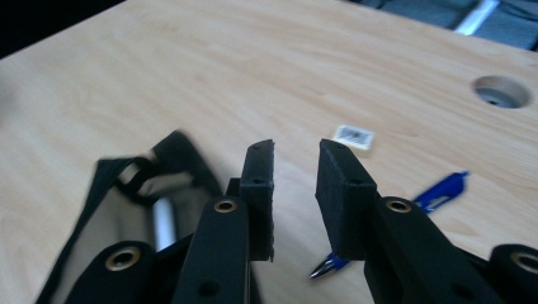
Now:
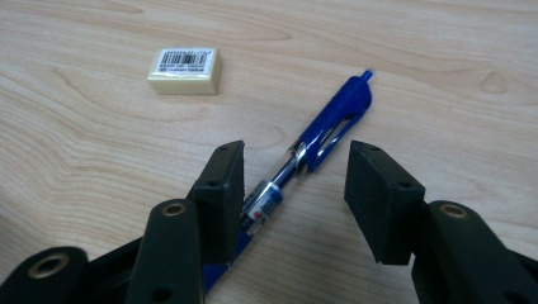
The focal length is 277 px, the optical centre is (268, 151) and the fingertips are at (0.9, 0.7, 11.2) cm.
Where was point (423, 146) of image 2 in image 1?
[495, 227]
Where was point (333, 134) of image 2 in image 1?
[434, 202]
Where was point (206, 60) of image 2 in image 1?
[367, 138]
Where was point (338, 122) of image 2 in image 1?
[439, 196]
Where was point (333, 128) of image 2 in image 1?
[435, 198]
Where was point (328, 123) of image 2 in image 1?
[434, 195]
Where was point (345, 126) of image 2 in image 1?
[444, 200]
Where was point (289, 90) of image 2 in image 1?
[411, 168]
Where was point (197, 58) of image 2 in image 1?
[362, 136]
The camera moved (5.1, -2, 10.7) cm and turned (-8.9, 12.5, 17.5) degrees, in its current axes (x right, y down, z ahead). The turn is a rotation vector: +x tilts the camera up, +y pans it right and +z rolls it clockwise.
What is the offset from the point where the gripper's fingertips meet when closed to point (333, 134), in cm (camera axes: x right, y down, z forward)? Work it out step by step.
Match in image 1: (434, 202)
Lens distortion: small, but the shift is too small to rely on once the turn is undone
Depth ≈ 11.8 cm
Right of the camera = (x - centre x) * depth / focal length = (333 - 268) * 11.8 / 277 = 2.8 cm
Down from the camera = (y - centre y) * depth / focal length = (134 - 151) * 11.8 / 277 = -0.7 cm
Offset = (right, down, depth) - fingertips = (2.8, -0.7, 11.8) - (0.9, 0.7, 11.2) = (1.9, -1.4, 0.6) cm
If I closed now, would that point be between the fingertips? maybe
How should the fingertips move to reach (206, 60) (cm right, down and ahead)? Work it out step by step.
Match in image 1: (367, 138)
Lens distortion: small
Corrected for the turn = (367, 138) rotated by (8.9, -12.5, -17.5) degrees = (291, 77)
Disparity in x = 291 - 206 = 85 px
Pixels from centre = 291 - 268 = 23 px
Depth = (focal length * move right - pixels from centre * move ahead) / disparity = (277 * 5.1 - 23 * 10.7) / 85 = (1412.7 - 246.1) / 85 = 1166.6 / 85 = 13.7 cm
Right of the camera = (x - centre x) * depth / focal length = (206 - 268) * 13.7 / 277 = -3.1 cm
Down from the camera = (y - centre y) * depth / focal length = (60 - 151) * 13.7 / 277 = -4.5 cm
Offset = (right, down, depth) - fingertips = (-3.1, -4.5, 13.7) - (0.9, 0.7, 11.2) = (-4.0, -5.2, 2.5) cm
If I closed now, would that point be between the fingertips? no
